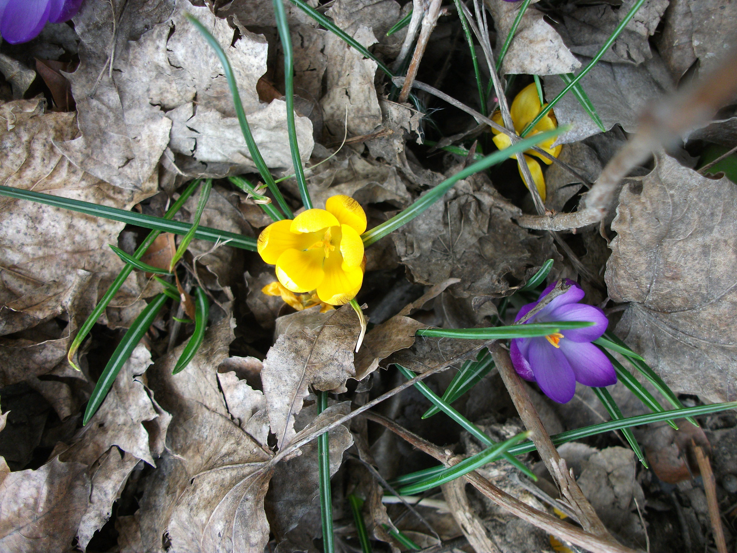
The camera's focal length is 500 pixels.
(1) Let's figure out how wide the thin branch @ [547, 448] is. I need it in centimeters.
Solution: 0.5 cm
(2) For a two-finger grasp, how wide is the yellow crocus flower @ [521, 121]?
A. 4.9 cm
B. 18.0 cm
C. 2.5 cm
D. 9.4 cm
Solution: C
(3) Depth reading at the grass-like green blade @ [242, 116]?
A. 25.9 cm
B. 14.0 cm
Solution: B
